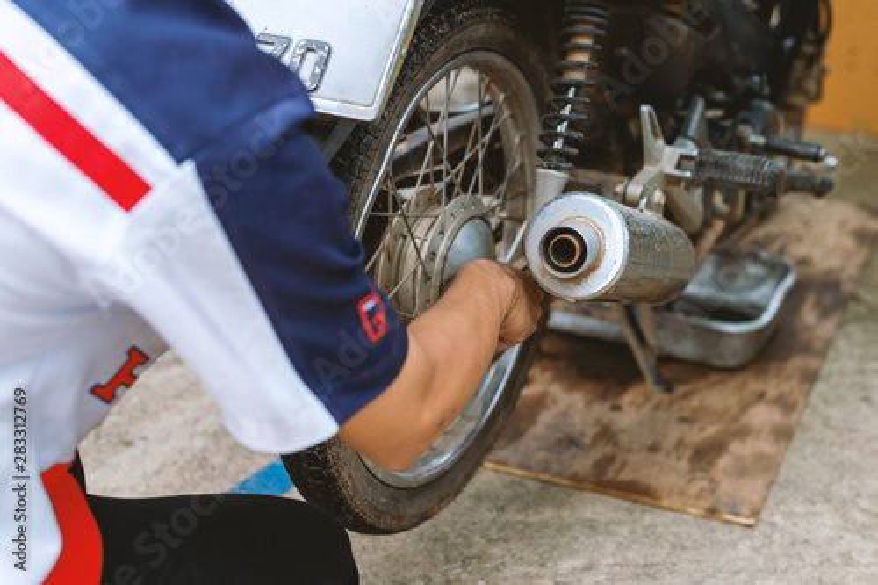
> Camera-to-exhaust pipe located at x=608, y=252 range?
approximately 125 cm
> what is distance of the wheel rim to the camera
approximately 136 cm
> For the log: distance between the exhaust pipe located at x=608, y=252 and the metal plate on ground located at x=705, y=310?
approximately 75 cm
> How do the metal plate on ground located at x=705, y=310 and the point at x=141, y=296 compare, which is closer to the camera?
the point at x=141, y=296
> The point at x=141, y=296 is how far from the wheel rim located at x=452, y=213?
approximately 51 cm
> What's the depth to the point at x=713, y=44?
approximately 171 cm
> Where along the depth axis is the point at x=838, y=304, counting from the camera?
approximately 210 cm
